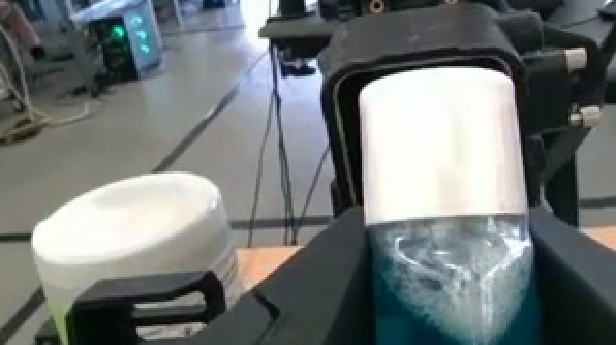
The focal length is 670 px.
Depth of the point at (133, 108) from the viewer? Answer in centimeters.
Approx. 416 cm
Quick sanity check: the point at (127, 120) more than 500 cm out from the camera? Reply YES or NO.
NO
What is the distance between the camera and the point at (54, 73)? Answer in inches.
Approx. 182 in
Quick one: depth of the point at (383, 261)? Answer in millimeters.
Approx. 89 mm
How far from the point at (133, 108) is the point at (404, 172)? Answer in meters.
Approx. 4.23 m
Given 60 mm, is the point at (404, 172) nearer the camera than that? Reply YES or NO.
NO
